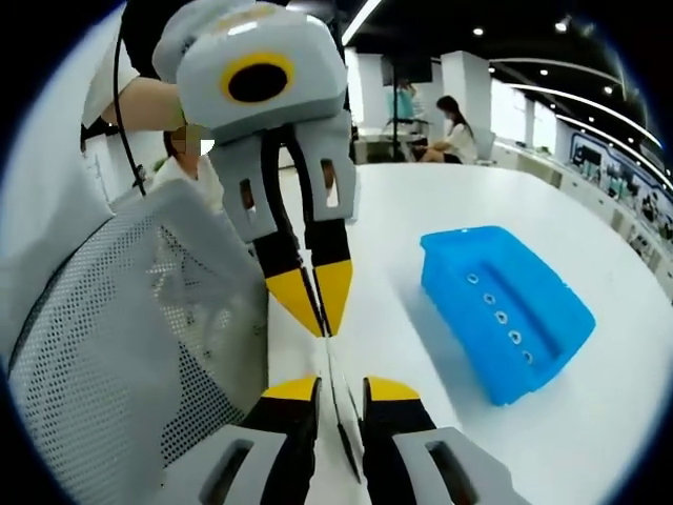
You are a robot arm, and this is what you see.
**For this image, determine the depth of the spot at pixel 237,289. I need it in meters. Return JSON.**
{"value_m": 0.22}

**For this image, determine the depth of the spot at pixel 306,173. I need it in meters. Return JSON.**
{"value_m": 0.11}

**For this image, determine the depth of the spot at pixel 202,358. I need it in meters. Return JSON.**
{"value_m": 0.14}

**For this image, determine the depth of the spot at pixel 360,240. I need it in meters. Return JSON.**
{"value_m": 0.30}

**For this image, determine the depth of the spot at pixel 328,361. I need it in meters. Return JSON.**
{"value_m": 0.17}

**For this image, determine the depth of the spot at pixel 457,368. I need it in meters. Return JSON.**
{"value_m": 0.15}

